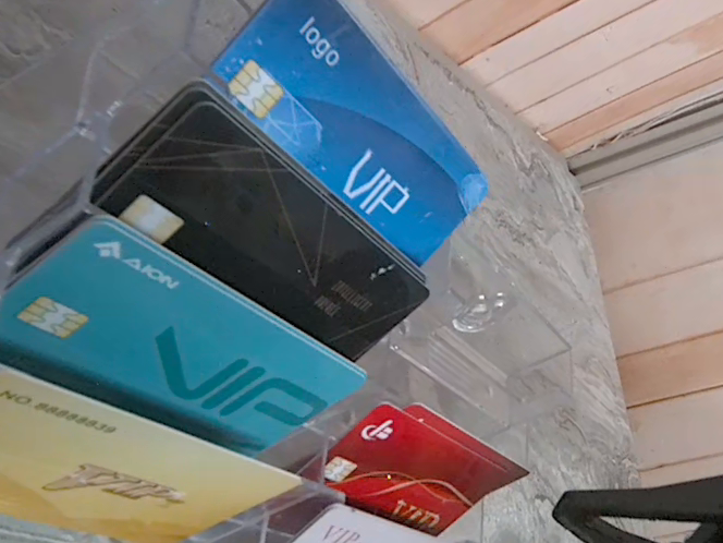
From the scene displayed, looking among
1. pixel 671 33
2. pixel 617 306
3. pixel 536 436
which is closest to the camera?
pixel 536 436

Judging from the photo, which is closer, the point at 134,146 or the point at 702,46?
the point at 134,146

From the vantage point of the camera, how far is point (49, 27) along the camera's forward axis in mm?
256

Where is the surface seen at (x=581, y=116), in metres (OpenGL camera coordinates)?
(0.230, 0.149, -0.742)

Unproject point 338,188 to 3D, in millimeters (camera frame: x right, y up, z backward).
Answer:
(-4, 19, -189)

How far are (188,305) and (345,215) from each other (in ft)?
0.135

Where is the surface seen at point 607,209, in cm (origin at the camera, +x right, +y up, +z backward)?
(28.9, 6.6, -82.7)

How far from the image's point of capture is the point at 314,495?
0.223 m

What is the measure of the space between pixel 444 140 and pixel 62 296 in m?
0.099

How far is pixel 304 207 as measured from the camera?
17.7cm

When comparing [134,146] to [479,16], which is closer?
[134,146]

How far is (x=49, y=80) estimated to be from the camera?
0.815ft

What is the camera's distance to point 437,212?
20.8 centimetres

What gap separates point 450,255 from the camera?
0.439 m

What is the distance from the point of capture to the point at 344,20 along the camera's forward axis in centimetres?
17.4

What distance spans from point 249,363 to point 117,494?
0.048 meters

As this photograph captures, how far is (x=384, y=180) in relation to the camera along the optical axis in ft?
0.643

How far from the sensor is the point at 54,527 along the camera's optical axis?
0.204 metres

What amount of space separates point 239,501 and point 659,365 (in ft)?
2.203

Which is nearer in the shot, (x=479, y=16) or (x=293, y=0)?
(x=293, y=0)

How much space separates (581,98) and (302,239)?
0.597 metres

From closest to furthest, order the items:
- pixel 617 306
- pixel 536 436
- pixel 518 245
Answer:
pixel 536 436 < pixel 518 245 < pixel 617 306

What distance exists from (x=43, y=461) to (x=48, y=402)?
0.078 ft
